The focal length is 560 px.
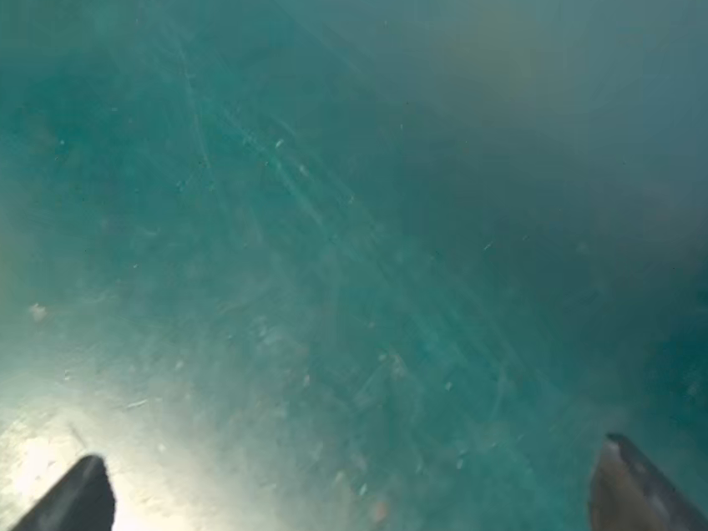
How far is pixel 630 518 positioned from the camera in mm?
91

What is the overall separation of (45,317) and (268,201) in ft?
0.361

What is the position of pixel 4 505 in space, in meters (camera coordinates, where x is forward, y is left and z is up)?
(0.244, 0.146, -0.091)

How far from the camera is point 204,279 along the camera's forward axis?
247mm

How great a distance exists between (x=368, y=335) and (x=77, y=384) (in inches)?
5.00

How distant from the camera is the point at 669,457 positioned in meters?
0.233

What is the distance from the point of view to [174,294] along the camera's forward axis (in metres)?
0.247

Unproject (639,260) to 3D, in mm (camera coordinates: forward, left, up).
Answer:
(239, -116, 4)

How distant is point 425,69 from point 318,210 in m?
0.078

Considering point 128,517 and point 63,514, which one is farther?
point 128,517

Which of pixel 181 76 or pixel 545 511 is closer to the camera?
pixel 545 511

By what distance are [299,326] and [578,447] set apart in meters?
0.117

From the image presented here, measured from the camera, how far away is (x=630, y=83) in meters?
0.244

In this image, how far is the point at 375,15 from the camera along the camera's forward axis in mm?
252

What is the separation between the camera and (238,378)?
0.797 feet

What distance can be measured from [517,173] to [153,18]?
186 millimetres

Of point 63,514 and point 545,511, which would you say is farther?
point 545,511

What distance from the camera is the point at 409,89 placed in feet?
0.816

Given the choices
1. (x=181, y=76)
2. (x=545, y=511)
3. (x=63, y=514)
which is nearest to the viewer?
(x=63, y=514)

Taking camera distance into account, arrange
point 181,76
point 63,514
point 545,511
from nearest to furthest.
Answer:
point 63,514, point 545,511, point 181,76

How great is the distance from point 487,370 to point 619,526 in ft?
0.473

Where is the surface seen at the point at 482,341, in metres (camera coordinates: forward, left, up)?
(0.240, -0.052, -0.027)

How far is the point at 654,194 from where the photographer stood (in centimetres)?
24.1
